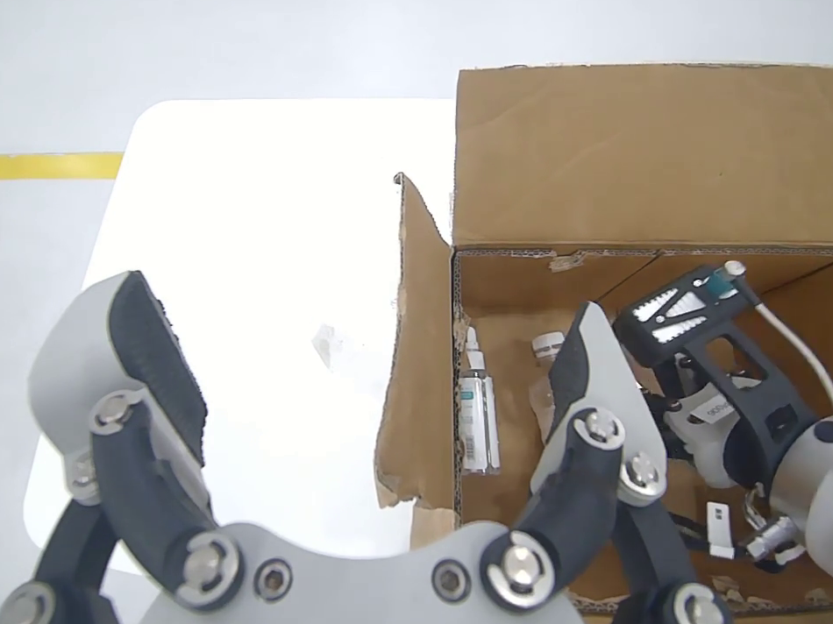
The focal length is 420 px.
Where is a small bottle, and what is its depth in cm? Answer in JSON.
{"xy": [477, 427], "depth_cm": 38.9}
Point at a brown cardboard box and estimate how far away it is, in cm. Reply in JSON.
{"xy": [598, 183], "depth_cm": 28.5}
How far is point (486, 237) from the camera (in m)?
0.317
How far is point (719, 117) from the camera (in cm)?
25.4
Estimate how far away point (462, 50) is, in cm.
131.7
